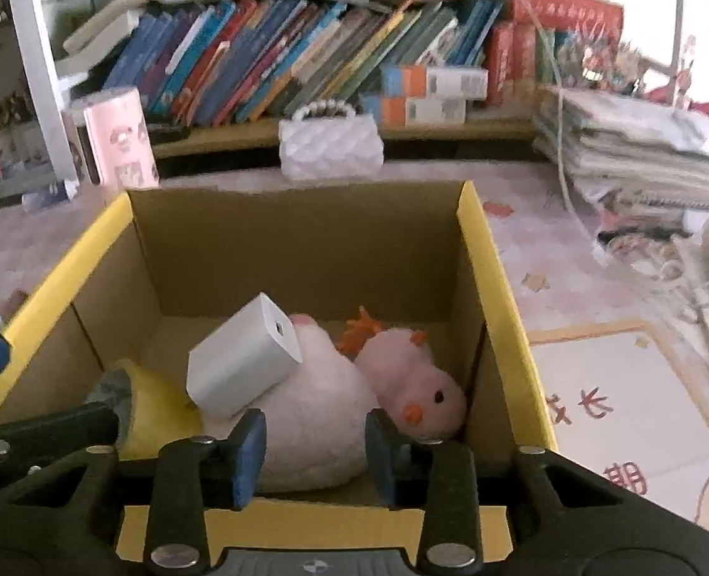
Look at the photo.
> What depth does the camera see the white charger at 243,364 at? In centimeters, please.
It's 20.0 cm away.
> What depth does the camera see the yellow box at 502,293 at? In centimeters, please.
It's 20.3 cm away.
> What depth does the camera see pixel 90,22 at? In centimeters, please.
It's 50.8 cm away.
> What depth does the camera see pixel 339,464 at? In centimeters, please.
It's 21.4 cm away.
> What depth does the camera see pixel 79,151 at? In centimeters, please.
It's 37.9 cm away.
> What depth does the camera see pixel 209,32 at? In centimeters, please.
It's 57.0 cm away.
